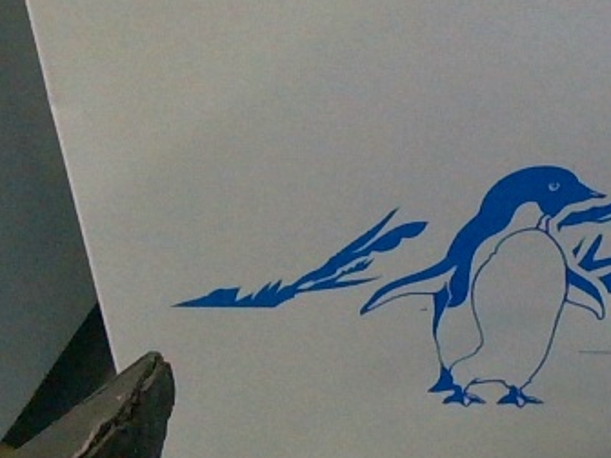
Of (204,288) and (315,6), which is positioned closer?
(315,6)

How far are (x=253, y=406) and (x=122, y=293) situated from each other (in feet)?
0.251

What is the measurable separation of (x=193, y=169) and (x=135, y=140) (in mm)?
23

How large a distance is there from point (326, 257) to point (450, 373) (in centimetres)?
7.6

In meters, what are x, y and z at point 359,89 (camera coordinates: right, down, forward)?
(0.019, -0.048, 0.253)

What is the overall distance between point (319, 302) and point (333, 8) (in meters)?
0.120

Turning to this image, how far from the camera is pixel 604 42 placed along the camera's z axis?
23.1 centimetres

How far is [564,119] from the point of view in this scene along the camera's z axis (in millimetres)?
247

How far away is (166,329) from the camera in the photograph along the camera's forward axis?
320mm

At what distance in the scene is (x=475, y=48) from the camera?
23.9 centimetres

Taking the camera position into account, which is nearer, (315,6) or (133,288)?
(315,6)

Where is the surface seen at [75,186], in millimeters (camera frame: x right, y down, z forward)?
(-88, -16, 292)

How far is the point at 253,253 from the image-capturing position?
295 mm

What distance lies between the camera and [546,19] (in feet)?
0.756

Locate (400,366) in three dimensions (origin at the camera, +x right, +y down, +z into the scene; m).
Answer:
(0.041, 0.059, 0.309)

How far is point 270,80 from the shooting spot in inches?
10.08

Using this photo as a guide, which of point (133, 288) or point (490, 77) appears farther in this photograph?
point (133, 288)

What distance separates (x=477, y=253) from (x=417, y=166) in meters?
0.045

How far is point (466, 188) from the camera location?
0.876 ft

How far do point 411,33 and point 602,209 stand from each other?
0.098m

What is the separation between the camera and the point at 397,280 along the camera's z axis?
291 mm
